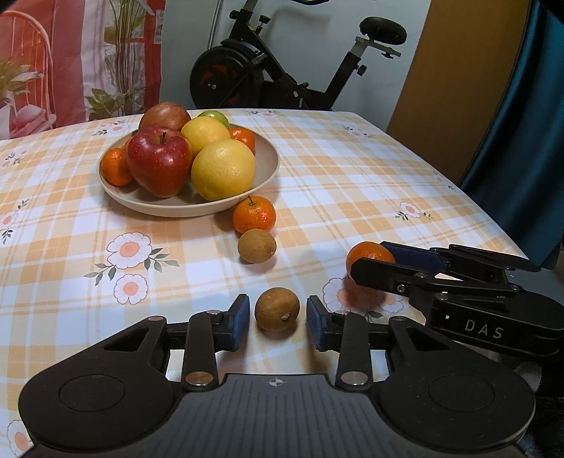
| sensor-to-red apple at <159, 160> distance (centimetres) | 19.3 |
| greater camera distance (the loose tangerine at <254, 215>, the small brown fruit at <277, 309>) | loose tangerine |
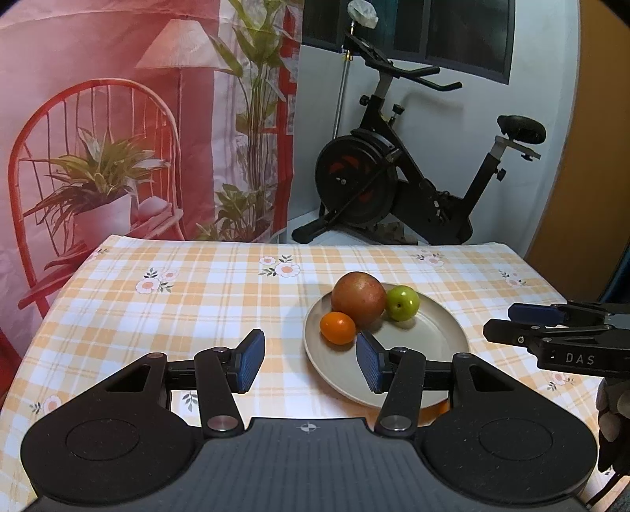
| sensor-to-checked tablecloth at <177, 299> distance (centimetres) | 37.0 |
